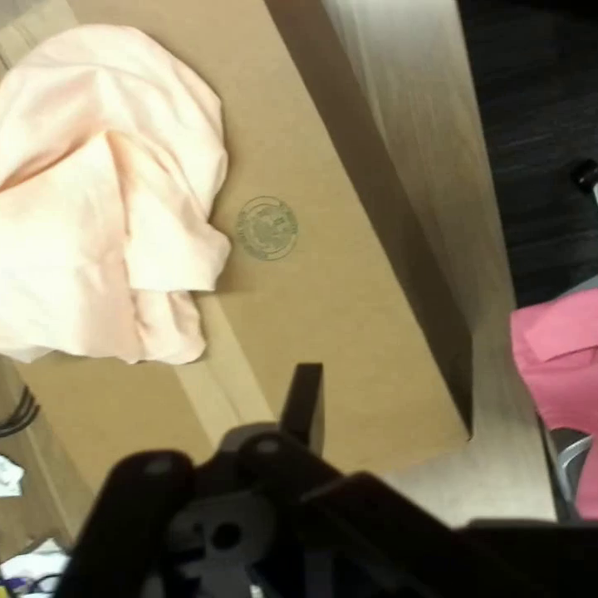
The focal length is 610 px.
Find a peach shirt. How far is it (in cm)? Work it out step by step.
Pixel: (73, 215)
Endpoints: (49, 36), (58, 351)
Size in the image = sqrt((58 - 49)^2 + (351 - 36)^2) = 315 px
Actual size ≈ 23.6 cm
Distance from the camera = focal length * actual size / size in the image = 610 * 23.6 / 315 = 45.7 cm
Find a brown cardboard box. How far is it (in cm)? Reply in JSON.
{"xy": [355, 291], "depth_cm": 48.6}
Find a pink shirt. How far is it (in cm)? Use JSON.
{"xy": [587, 357], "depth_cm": 42.5}
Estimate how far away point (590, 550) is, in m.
0.090
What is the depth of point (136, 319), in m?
0.475
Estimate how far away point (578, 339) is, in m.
0.423
